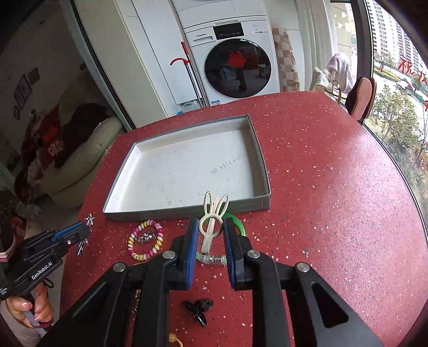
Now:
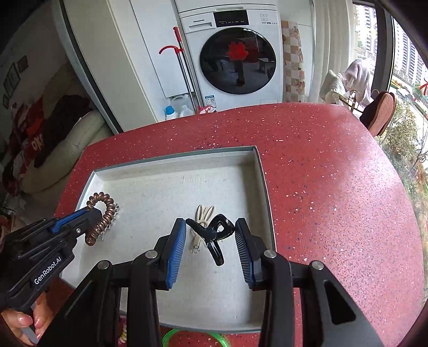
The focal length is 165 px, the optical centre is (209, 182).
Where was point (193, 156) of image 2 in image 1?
[209, 124]
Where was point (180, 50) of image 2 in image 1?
[188, 61]
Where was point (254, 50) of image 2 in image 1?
[253, 58]
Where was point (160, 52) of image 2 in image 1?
[171, 64]
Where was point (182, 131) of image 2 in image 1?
[199, 117]
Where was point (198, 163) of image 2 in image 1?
[212, 129]
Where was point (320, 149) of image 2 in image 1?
[294, 117]
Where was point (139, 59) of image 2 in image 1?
[153, 70]
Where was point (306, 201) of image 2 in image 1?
[284, 142]
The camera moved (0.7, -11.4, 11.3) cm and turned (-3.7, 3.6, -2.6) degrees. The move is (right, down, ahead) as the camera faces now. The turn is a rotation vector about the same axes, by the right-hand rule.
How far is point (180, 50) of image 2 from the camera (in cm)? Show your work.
Match in image 1: (188, 61)
Lens distortion: too large to triangulate
Estimated depth ≈ 62.7 cm
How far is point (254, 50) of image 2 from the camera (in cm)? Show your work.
Match in image 1: (253, 58)
Lens distortion: too large to triangulate
Estimated depth ≈ 74.8 cm
